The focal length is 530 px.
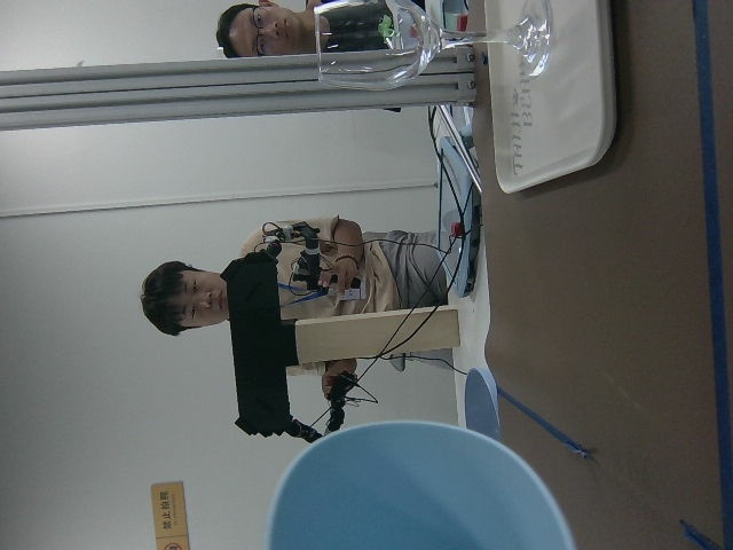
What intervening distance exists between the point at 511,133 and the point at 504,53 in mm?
83

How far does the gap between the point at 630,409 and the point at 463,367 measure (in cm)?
90.5

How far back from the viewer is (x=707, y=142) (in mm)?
282

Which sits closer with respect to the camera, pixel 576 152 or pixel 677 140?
pixel 677 140

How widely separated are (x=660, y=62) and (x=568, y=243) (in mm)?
170

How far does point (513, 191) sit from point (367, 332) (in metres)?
0.792

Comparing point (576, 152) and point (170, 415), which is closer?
point (576, 152)

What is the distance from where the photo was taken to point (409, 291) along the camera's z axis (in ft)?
5.268

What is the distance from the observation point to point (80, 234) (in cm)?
244.1

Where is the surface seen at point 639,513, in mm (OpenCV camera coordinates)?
(195, 169, 380)

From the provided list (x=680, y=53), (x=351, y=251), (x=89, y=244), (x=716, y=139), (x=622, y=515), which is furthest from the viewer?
(x=89, y=244)

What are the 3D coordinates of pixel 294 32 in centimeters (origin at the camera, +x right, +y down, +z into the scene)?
(-21.6, -73.6, 159.7)

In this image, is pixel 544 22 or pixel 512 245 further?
pixel 512 245

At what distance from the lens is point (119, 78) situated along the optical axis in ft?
1.991

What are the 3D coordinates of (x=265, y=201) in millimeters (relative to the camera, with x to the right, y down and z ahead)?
(-483, -365, 2523)

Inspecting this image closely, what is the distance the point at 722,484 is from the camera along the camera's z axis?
11.54 inches

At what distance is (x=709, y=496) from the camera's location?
0.999 ft

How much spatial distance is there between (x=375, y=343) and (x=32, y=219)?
196.7cm

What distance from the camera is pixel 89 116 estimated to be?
1.995 feet

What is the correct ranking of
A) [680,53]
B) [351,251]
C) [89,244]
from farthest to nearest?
[89,244]
[351,251]
[680,53]

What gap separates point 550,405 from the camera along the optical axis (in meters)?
0.522

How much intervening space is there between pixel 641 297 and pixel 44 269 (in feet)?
8.710

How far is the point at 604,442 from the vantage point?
1.387 feet
